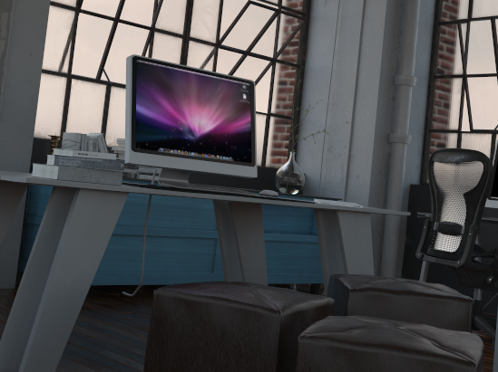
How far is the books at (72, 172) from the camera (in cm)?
302.3
